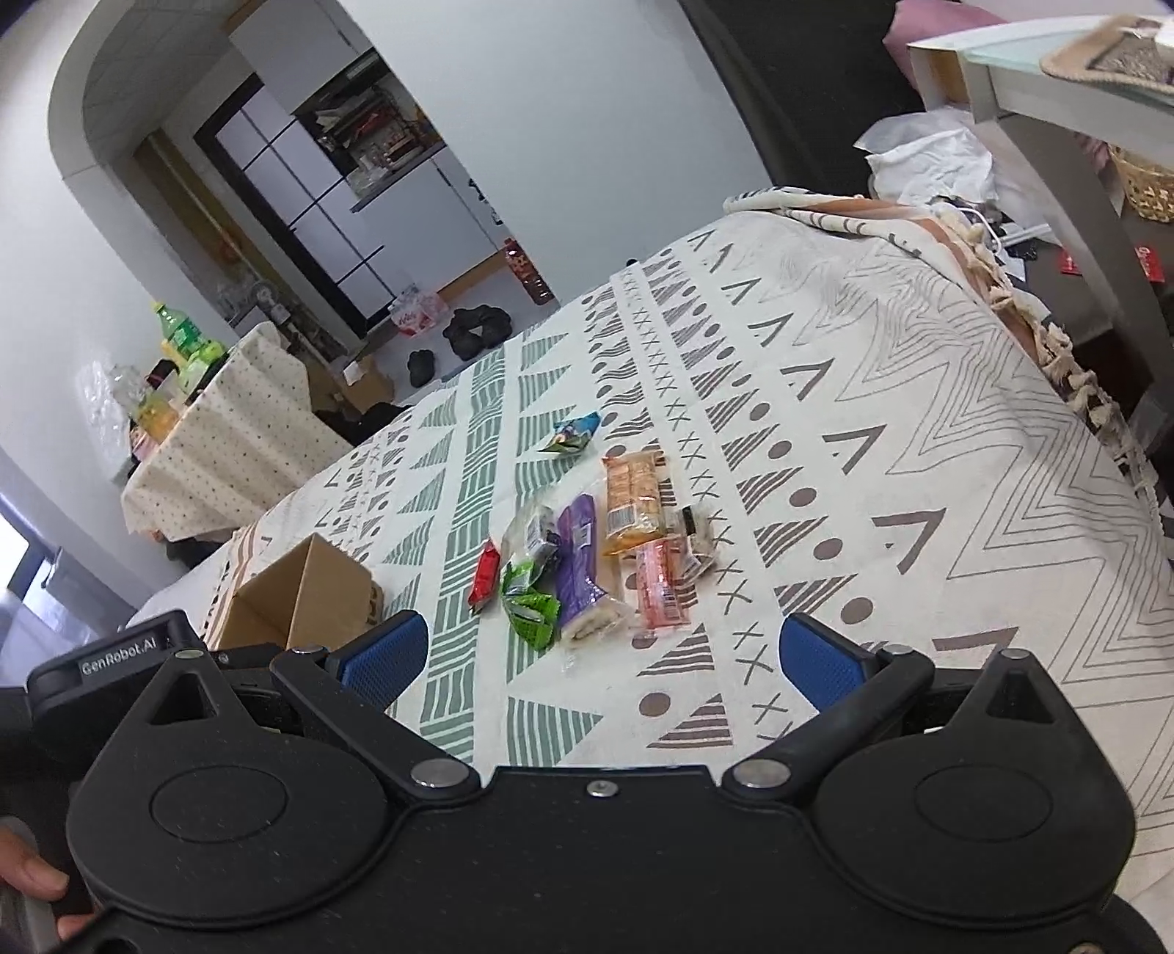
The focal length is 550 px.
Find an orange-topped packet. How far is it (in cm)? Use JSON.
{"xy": [633, 521], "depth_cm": 36.6}
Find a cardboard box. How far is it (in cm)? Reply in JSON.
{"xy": [315, 597], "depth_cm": 40.6}
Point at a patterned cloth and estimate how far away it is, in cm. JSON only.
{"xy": [246, 442], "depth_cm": 97.2}
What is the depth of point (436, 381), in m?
2.07
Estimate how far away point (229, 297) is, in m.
2.57
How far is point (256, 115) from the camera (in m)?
2.22
